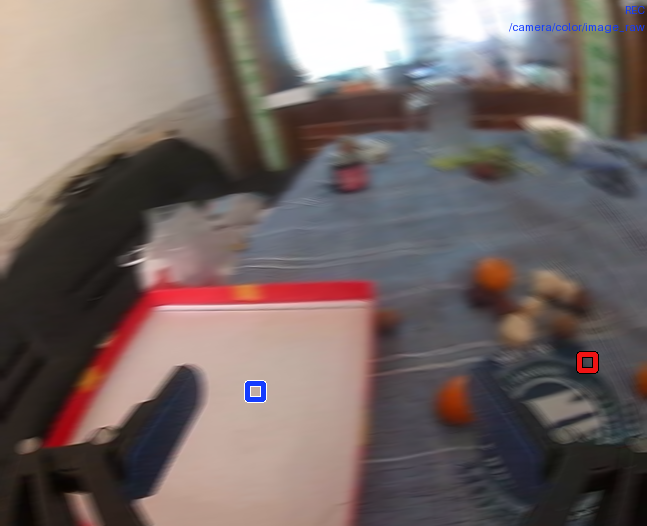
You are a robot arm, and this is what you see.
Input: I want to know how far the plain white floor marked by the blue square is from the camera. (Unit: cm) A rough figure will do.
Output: 23 cm
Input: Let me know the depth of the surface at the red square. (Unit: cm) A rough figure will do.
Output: 17 cm
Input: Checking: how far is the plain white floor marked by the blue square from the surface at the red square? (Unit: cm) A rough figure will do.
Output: 26 cm
